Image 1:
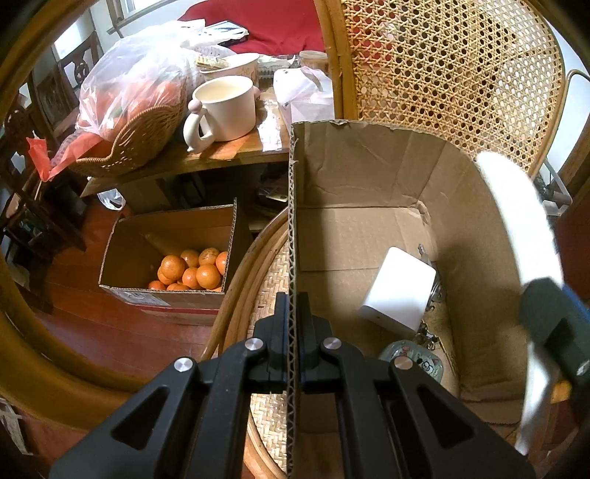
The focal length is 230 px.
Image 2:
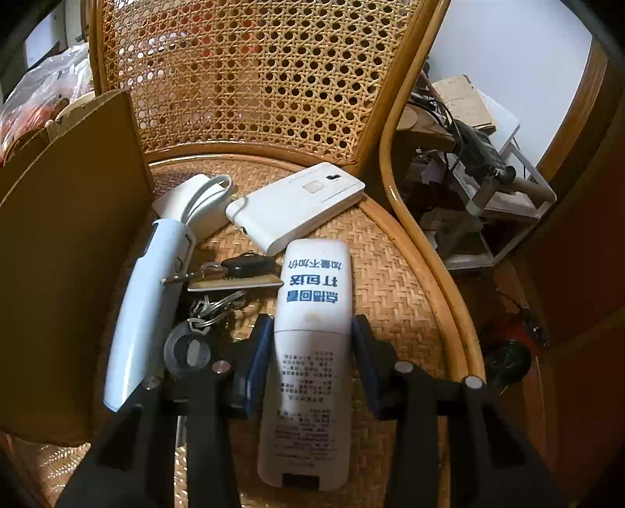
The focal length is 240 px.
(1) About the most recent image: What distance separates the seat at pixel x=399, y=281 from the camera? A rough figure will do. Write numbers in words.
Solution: sixteen centimetres
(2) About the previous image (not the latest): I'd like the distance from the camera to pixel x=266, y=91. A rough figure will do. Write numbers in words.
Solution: forty-three centimetres
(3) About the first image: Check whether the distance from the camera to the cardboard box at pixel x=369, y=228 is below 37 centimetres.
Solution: yes
